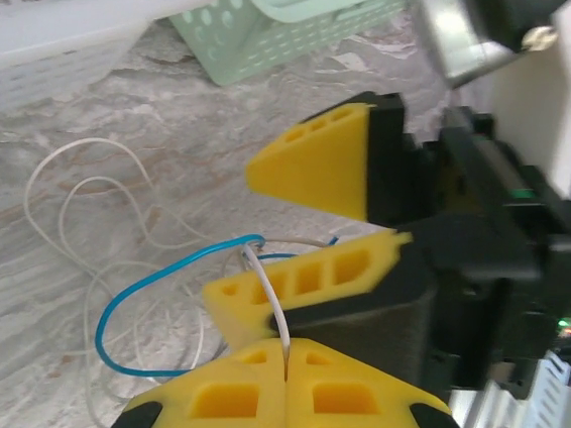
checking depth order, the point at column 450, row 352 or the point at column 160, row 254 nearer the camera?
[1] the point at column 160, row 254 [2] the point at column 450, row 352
[2]
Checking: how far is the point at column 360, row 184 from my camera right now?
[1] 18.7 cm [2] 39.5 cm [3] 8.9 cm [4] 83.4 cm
[1]
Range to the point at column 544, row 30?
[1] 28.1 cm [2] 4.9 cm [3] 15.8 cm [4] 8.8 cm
[4]
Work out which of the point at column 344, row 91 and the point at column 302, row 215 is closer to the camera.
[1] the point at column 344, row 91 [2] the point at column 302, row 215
[2]
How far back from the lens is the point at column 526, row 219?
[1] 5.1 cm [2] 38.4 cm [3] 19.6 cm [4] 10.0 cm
[4]
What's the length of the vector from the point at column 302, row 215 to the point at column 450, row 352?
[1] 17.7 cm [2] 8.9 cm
[1]
